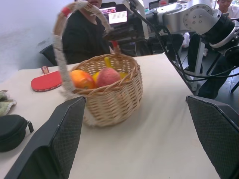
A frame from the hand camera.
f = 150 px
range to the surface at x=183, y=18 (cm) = 29.9
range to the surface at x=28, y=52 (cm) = 82.9
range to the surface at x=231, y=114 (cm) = 6.8
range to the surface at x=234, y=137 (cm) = 6.1
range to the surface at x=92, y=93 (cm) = 27.6
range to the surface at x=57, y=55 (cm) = 24.0
